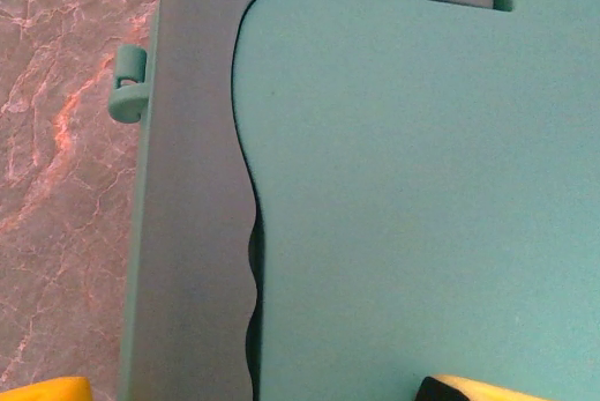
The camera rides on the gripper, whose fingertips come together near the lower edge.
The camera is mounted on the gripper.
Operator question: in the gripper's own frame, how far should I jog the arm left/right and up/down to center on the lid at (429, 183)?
right 37 millimeters, then up 39 millimeters
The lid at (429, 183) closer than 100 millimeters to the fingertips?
yes
